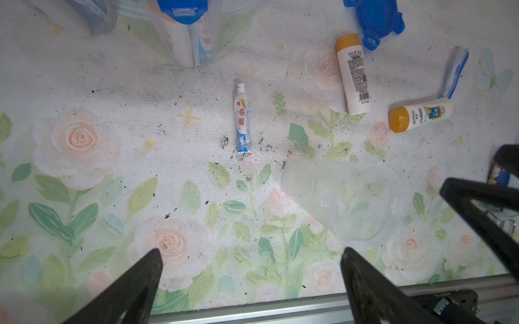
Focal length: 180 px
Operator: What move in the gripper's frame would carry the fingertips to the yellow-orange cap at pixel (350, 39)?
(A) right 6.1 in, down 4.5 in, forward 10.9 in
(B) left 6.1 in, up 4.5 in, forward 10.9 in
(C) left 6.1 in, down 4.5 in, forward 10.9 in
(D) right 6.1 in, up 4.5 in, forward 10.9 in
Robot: (D)
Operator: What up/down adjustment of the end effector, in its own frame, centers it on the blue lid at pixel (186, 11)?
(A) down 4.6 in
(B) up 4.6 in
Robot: (B)
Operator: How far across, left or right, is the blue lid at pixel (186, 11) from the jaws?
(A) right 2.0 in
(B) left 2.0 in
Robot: (B)
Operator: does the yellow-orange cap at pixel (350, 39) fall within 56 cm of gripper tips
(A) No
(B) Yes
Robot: (B)
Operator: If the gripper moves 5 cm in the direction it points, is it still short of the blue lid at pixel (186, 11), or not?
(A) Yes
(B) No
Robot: (A)
